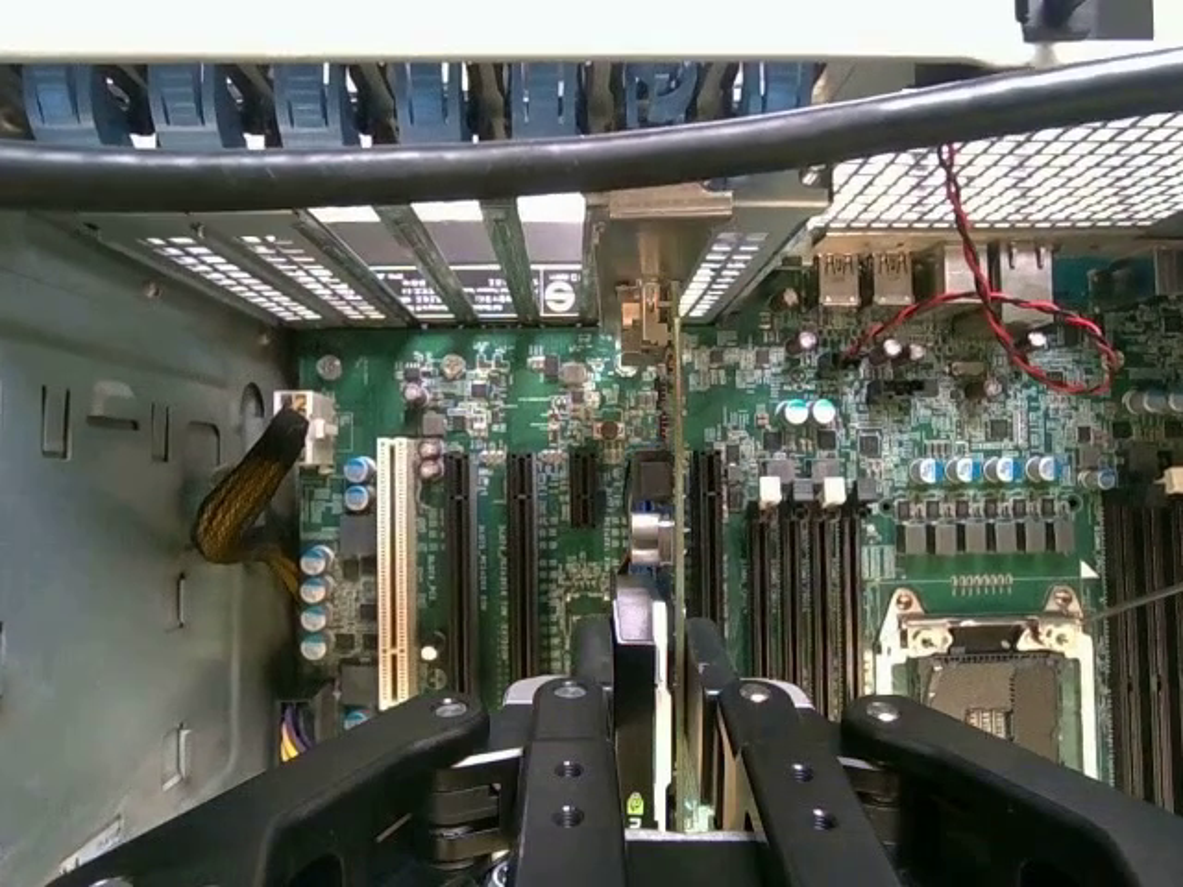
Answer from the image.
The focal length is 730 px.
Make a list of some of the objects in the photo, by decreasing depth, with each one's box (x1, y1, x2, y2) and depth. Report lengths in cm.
black memory slot: [747, 503, 773, 676], 24.3 cm
black memory slot: [810, 508, 834, 717], 24.3 cm
black memory slot: [778, 503, 806, 686], 24.2 cm
black memory slot: [837, 506, 861, 710], 24.2 cm
black memory slot: [688, 449, 725, 636], 24.1 cm
black memory slot: [569, 447, 599, 529], 24.1 cm
blue capacitor: [342, 456, 377, 484], 23.9 cm
black memory slot: [444, 453, 479, 693], 23.9 cm
blue capacitor: [344, 484, 373, 514], 23.8 cm
blue capacitor: [299, 545, 335, 577], 23.7 cm
black memory slot: [506, 453, 540, 680], 23.7 cm
blue capacitor: [299, 604, 329, 632], 23.5 cm
beige PCI slot: [377, 438, 418, 710], 23.3 cm
blue plastic clip: [625, 63, 699, 129], 12.9 cm
blue plastic clip: [510, 63, 580, 139], 12.3 cm
blue plastic clip: [388, 63, 471, 144], 12.3 cm
blue plastic clip: [274, 63, 360, 148], 12.2 cm
blue plastic clip: [22, 65, 131, 148], 12.1 cm
blue plastic clip: [148, 63, 246, 152], 12.0 cm

